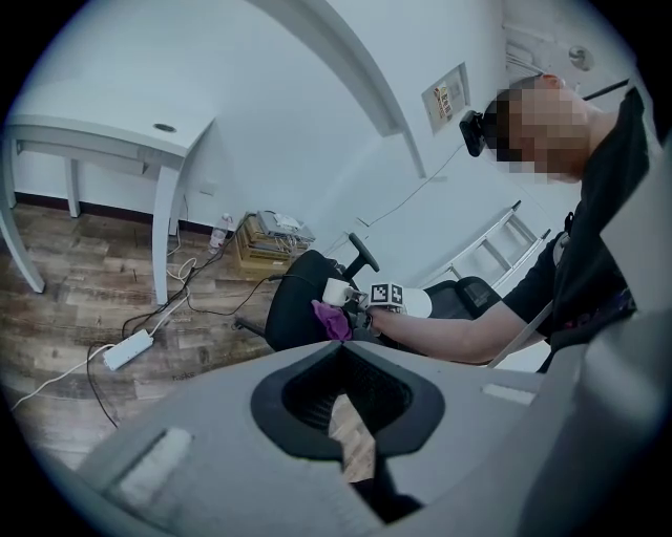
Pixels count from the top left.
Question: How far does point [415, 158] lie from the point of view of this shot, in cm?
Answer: 115.6cm

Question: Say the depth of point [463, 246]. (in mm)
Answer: 1201mm

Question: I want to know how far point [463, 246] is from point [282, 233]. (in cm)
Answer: 147.7cm

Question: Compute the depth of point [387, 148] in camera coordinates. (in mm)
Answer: 1032mm

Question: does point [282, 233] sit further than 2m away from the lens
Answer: No

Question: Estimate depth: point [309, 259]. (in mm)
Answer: 675mm

